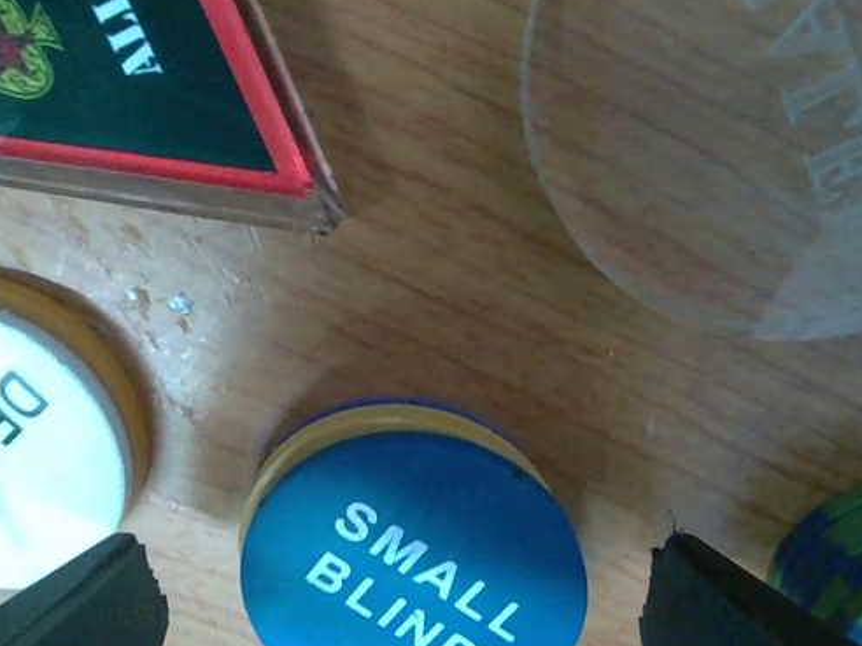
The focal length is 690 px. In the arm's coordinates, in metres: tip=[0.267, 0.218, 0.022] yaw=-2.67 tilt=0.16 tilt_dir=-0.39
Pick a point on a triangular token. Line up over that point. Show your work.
Triangular token: pixel (72, 37)
Where the gripper would land: (399, 569)
Gap right in the image ≈ -0.040 m
Gap up in the image ≈ 0.070 m
Image right, in the arm's axes = (cos(yaw), sin(yaw)) = (cos(-2.67), sin(-2.67)) = (-0.891, -0.454)
Image up, in the arm's axes = (-sin(yaw), cos(yaw)) = (0.454, -0.891)
Move = gap right · image right + gap up · image up = -0.040 · (-0.891, -0.454) + 0.070 · (0.454, -0.891) = (0.067, -0.044) m
New position = tip + move = (0.267, 0.218) + (0.067, -0.044) = (0.334, 0.174) m
Length of the move = √(0.067² + (-0.044)²) = 0.080 m
Already lined up (within 0.02 m)? 0.080 ≥ 0.02, so no
